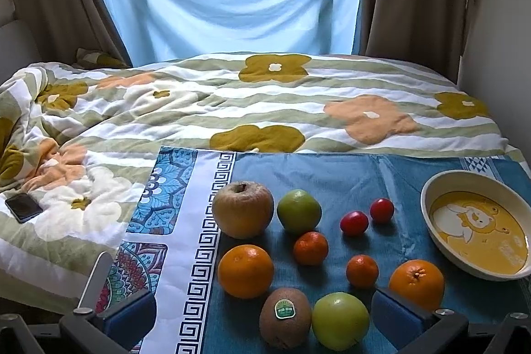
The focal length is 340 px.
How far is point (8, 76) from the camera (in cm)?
111.0
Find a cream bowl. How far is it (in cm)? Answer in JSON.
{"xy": [447, 182], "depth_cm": 45.6}
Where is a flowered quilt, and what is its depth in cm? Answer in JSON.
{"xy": [76, 138], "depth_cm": 98.5}
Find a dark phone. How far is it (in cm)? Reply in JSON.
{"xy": [20, 204], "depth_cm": 75.8}
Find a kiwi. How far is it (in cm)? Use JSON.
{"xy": [284, 324], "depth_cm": 30.2}
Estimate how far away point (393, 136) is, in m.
0.930
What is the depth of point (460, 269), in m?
0.369
